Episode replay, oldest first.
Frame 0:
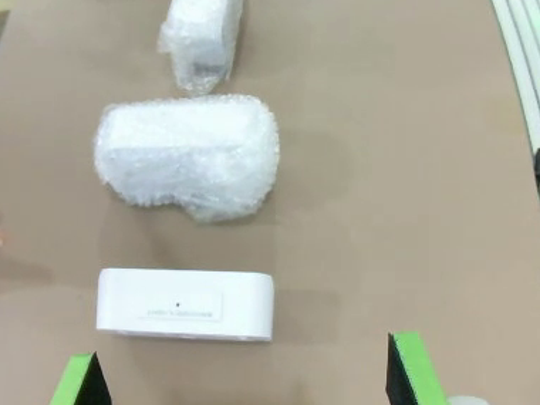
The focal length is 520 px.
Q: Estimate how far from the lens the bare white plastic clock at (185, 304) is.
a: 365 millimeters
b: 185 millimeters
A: a
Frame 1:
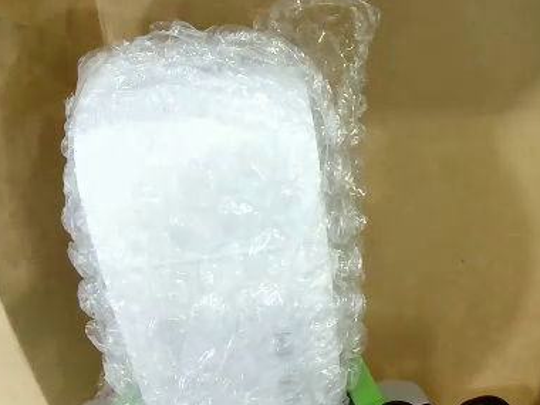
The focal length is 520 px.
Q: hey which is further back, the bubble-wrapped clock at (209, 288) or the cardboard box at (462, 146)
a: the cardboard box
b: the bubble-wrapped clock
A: a
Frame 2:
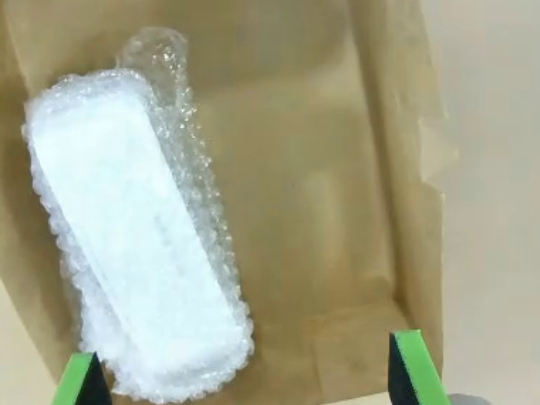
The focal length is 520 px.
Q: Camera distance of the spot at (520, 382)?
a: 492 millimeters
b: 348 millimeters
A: b
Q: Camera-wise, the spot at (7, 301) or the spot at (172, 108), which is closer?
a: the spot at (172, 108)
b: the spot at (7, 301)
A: b
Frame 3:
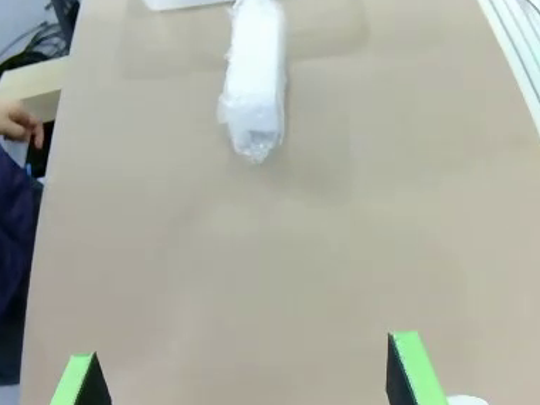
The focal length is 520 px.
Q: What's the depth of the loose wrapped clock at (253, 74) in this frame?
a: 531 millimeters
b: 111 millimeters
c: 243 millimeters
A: a
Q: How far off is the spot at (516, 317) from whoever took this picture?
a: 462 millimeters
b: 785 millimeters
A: a
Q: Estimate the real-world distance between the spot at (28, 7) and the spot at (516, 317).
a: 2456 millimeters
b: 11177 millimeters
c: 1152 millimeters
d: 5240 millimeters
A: a
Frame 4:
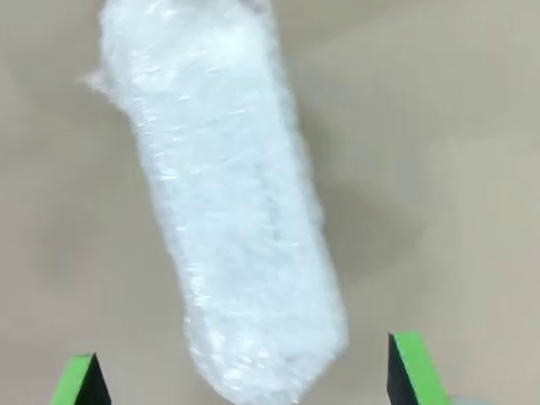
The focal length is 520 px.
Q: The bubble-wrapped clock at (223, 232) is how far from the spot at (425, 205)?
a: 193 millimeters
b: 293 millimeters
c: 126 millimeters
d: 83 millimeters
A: c
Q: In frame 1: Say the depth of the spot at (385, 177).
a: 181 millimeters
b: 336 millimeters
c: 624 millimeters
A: a
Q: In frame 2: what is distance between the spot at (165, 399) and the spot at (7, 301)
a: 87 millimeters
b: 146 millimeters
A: a
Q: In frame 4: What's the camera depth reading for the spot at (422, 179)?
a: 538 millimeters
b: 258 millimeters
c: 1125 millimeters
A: b
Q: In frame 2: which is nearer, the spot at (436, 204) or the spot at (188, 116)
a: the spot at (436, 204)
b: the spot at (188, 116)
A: a
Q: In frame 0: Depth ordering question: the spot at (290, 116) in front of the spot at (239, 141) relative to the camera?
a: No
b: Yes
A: a
